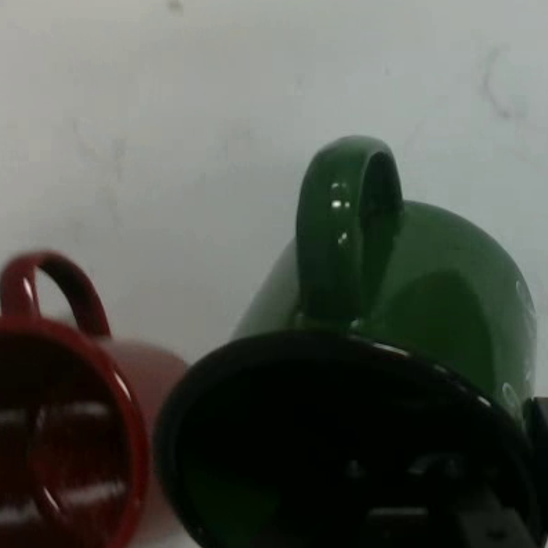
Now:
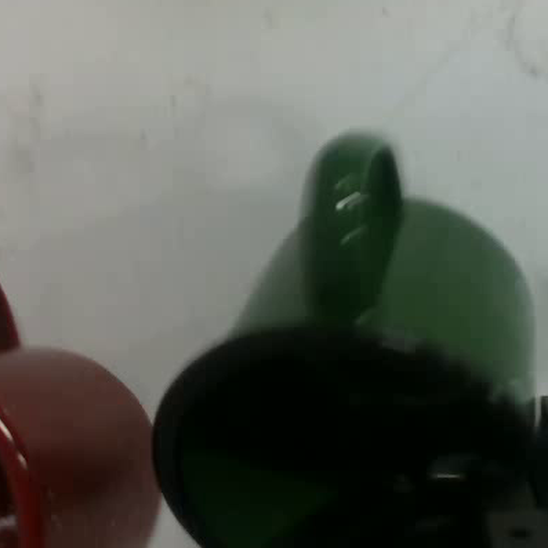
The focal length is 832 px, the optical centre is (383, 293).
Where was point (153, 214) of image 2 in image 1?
[212, 234]
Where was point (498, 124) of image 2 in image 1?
[479, 156]
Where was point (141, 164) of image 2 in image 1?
[201, 196]
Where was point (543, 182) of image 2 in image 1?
[515, 200]
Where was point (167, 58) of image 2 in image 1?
[221, 113]
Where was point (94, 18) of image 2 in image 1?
[163, 84]
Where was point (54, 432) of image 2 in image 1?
[150, 391]
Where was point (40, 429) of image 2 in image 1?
[142, 388]
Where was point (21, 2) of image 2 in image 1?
[106, 73]
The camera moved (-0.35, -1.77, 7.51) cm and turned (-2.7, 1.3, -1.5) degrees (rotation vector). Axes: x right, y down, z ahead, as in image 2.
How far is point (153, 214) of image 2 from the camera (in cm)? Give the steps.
Same point in image 1: (212, 234)
Lens distortion: small
Without the rotation = (212, 234) rotated by (2.7, -1.3, 1.5) degrees = (194, 189)
Parallax in x = 194 - 153 = 41 px
Pixels from centre = 194 - 383 = -189 px
Depth = (focal length * move right - pixels from centre * move ahead) / parallax = (832 * (-0.35) - (-189) * 7.51) / 41 = (-291.2 - (-1419.39)) / 41 = 1128.19 / 41 = 27.5 cm
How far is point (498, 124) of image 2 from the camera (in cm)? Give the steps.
Same point in image 1: (479, 156)
Lens distortion: small
Without the rotation = (479, 156) rotated by (2.7, -1.3, 1.5) degrees = (465, 118)
Parallax in x = 465 - 498 = -33 px
Pixels from centre = 465 - 383 = 82 px
Depth = (focal length * move right - pixels from centre * move ahead) / parallax = (832 * (-0.35) - 82 * 7.51) / (-33) = (-291.2 - 615.82) / (-33) = -907.02 / (-33) = 27.5 cm
